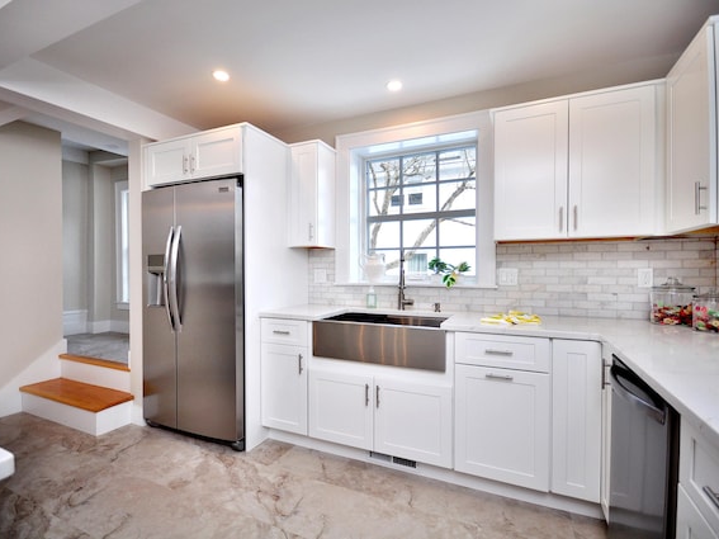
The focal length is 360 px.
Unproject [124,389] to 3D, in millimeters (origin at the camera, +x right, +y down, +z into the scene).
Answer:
(-2006, 1028, 3077)

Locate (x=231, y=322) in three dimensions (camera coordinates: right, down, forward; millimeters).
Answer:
(-854, 354, 2408)

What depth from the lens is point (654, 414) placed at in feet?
3.65

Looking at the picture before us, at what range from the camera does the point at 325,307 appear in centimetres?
294

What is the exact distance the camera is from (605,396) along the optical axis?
1715mm

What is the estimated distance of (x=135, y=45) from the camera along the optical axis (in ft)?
6.68

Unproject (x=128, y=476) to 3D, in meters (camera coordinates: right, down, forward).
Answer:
(-1.38, 1.24, 2.16)

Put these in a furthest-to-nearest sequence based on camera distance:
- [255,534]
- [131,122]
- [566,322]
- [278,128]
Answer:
1. [278,128]
2. [131,122]
3. [566,322]
4. [255,534]

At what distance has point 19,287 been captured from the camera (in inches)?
126

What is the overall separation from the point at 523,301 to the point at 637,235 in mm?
744

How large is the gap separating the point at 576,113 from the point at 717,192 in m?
0.86

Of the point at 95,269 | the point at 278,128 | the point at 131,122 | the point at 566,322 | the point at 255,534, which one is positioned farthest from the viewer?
the point at 95,269

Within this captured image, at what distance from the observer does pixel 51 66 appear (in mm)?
2224

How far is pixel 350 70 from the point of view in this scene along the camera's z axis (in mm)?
2339

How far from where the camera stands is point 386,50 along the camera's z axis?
6.94 feet

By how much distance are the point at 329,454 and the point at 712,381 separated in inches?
80.4

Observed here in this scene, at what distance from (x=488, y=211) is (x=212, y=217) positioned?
6.31 ft

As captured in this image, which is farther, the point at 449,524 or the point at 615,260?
the point at 615,260

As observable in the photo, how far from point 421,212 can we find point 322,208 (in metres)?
0.82

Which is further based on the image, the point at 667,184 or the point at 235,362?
the point at 235,362

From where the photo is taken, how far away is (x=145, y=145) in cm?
279

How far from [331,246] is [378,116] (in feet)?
3.70

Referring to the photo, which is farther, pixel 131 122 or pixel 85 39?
pixel 131 122
